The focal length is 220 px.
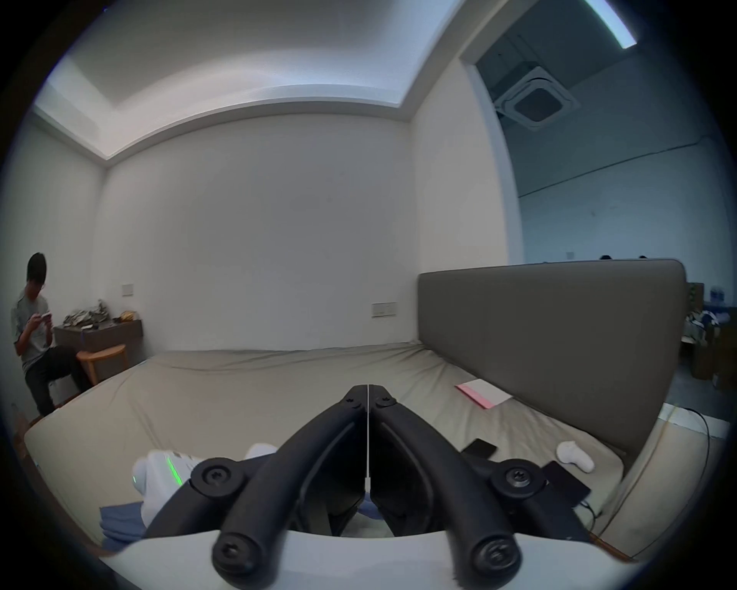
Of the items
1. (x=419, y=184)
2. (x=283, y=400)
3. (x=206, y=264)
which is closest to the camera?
(x=283, y=400)

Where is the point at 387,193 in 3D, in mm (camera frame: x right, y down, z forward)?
(135, -753, 1489)

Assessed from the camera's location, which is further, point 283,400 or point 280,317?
point 280,317

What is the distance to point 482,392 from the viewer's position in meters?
0.750

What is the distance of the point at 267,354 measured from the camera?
127.9 cm

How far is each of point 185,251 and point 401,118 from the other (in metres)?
2.017

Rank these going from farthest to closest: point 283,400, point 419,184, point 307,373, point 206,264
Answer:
point 419,184
point 206,264
point 307,373
point 283,400

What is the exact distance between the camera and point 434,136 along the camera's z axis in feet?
3.841

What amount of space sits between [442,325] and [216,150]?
2097 millimetres

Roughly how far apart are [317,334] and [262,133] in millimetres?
1616

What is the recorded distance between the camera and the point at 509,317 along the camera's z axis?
2.302ft

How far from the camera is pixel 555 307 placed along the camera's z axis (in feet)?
1.664

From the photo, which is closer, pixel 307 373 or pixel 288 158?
pixel 307 373

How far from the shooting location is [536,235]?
13.318 feet

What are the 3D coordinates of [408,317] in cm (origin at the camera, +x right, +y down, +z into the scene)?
(28.8, 16.1, 156.8)

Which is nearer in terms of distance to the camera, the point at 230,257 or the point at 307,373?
the point at 307,373

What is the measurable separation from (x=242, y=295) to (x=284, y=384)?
2.449 ft

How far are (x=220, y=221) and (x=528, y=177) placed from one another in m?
6.059

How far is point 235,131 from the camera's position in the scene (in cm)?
121.0

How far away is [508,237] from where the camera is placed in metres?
0.762

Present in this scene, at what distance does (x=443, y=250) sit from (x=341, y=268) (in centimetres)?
66.8

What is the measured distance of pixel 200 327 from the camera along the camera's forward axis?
4.113 feet

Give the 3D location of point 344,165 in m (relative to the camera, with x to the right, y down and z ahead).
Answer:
(-0.178, -0.954, 1.413)
